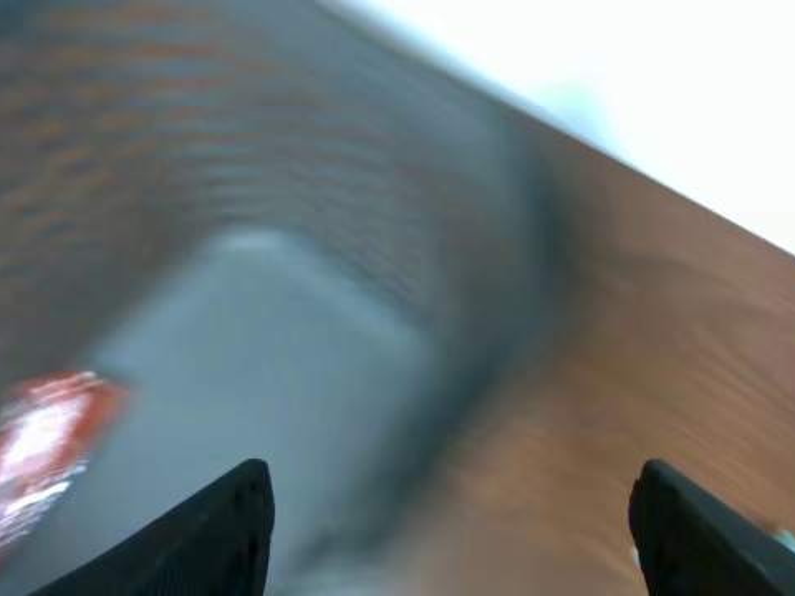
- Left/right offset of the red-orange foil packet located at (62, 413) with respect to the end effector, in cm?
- 27.7cm left
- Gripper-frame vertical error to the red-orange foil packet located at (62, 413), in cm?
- 16.8cm down
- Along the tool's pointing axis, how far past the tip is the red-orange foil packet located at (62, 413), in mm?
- 233mm
